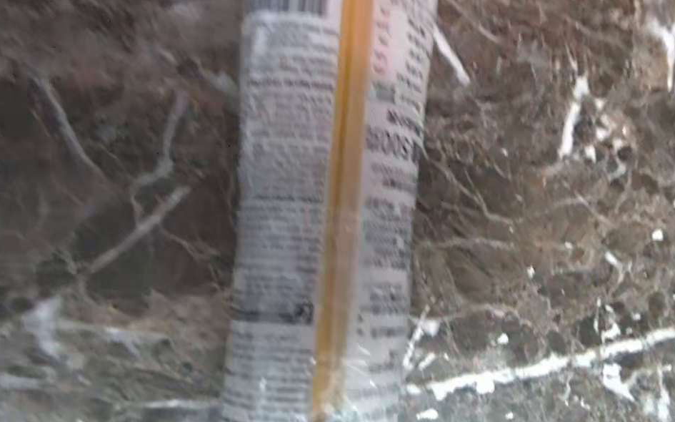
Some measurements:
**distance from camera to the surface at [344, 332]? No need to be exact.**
around 16 cm

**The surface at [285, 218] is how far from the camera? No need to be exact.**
around 17 cm

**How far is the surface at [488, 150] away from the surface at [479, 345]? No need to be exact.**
around 8 cm

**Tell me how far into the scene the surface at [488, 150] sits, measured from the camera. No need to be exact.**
around 21 cm

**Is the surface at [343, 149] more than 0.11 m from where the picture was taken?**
yes

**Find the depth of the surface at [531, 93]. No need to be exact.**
around 21 cm

